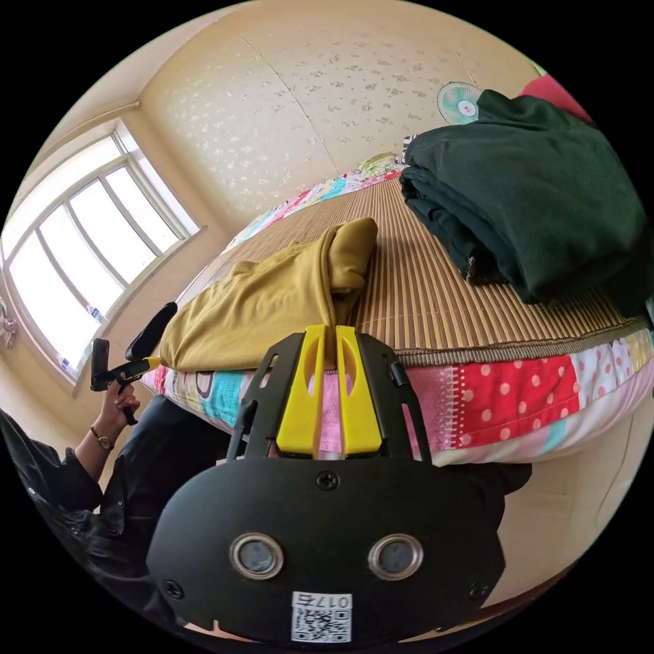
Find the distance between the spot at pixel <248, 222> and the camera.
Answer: Roughly 2.12 meters.
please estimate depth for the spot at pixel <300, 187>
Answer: 1.68 meters from the camera.
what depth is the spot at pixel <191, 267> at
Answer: Around 1.77 meters.
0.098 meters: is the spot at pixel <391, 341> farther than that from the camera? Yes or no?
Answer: Yes.
